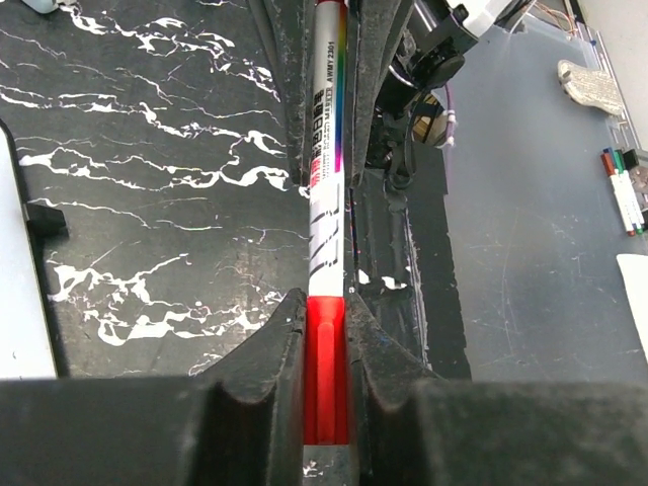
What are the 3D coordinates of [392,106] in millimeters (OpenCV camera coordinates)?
(79, -156, 500)

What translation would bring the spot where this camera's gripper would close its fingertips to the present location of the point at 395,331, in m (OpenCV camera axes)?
(0.068, 0.066, 0.270)

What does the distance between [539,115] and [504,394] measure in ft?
2.394

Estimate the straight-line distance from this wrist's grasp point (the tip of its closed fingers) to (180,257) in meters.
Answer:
0.245

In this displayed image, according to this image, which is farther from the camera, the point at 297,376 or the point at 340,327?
the point at 340,327

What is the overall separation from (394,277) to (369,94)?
13.23 inches

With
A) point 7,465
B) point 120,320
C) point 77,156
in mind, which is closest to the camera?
point 7,465

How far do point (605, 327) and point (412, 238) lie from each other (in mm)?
300

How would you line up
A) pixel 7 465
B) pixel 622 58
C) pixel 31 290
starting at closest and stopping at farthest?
pixel 7 465
pixel 31 290
pixel 622 58

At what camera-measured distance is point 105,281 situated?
334 mm

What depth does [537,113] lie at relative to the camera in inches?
25.94

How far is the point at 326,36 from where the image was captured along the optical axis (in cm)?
13.2

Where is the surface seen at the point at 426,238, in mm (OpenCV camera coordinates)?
(113, -5, 478)

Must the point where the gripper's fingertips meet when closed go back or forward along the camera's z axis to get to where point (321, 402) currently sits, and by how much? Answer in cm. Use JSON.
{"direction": "back", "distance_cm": 3.9}

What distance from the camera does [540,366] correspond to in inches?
18.90

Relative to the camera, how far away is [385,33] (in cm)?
11.3

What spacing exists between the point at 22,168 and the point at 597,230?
68.6 cm

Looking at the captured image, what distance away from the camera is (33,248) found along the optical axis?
30.5 cm

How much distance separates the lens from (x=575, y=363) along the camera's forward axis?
1.653 ft

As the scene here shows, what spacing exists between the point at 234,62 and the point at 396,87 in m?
0.174

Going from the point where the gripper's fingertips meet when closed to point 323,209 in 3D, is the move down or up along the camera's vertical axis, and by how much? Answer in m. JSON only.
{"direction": "up", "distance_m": 0.029}

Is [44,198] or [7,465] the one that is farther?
[44,198]

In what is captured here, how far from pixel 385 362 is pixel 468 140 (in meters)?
0.541

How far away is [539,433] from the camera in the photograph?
0.098 ft

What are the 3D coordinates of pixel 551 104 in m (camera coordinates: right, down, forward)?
(0.361, -0.219, 0.683)

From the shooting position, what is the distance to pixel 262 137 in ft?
1.446

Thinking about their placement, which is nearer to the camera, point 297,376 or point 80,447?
point 80,447
